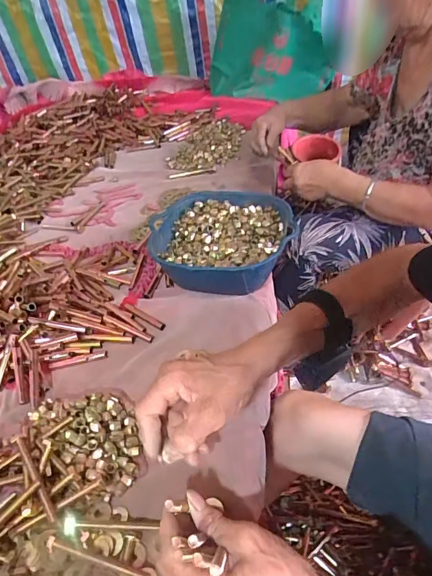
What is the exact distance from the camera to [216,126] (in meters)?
1.180

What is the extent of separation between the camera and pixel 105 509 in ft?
1.315

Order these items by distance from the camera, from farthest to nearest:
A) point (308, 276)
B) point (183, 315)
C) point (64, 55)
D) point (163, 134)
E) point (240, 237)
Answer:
1. point (64, 55)
2. point (163, 134)
3. point (308, 276)
4. point (240, 237)
5. point (183, 315)

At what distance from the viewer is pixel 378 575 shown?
1.870 feet

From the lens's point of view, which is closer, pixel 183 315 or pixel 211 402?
pixel 211 402

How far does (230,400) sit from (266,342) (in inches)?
2.94

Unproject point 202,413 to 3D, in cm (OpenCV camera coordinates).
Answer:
(-1.2, 11.1, 33.8)

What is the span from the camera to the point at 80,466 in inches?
16.63

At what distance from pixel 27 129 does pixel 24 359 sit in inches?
34.08

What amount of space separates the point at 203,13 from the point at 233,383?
1.315 metres

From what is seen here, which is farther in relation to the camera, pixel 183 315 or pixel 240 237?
pixel 240 237

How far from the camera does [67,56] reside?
4.453 feet

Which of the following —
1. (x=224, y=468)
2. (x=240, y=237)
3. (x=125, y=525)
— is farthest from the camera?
(x=240, y=237)

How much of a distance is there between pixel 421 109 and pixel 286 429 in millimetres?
646

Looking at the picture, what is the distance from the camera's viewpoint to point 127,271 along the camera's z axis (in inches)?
28.59

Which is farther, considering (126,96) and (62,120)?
(126,96)

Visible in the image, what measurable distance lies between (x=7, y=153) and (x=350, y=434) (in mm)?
1077

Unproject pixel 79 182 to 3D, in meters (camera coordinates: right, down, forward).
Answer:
(-0.343, -0.257, 1.033)

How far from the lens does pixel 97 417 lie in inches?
18.42

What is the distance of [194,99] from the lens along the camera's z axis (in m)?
1.331

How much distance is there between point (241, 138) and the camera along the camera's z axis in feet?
3.705

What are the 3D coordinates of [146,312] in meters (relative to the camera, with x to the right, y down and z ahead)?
(-0.109, 0.041, 0.624)

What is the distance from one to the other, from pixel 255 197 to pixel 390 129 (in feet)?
1.198
